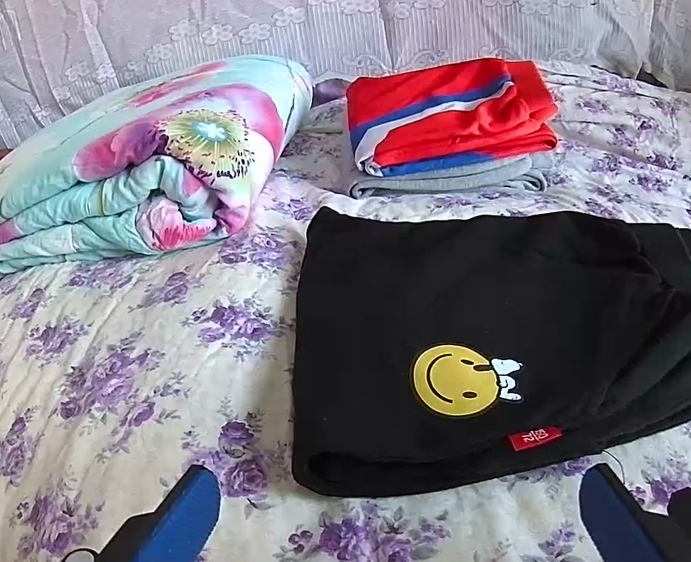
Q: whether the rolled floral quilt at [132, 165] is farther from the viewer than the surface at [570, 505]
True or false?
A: true
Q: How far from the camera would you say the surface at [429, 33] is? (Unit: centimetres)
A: Somewhere near 61.3cm.
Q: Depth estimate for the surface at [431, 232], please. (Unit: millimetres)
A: Maybe 294mm.
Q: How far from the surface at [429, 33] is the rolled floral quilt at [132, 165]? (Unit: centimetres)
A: About 50.4cm apart.
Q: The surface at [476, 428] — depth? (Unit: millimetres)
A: Its depth is about 168mm.
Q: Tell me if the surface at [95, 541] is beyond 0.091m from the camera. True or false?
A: true
